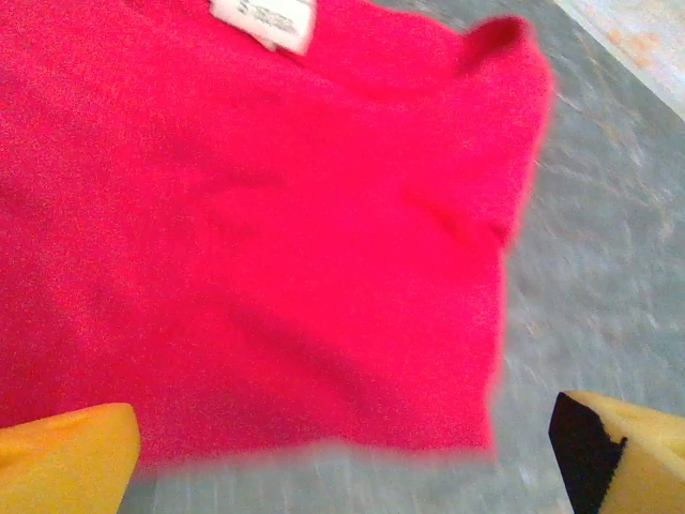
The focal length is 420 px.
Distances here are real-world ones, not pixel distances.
The distance separating point (247, 371) and point (280, 473) is roughly 4 centimetres.
Of point (575, 159) and point (517, 450), the shallower in depth is point (517, 450).
The camera sees point (654, 490) at a depth of 7 centimetres.
The camera is separated from point (548, 482) by 20 centimetres.
The distance from point (575, 159) to point (654, 490) is 21 centimetres.
Seen from the camera, point (588, 386) lies at a depth of 22 centimetres.
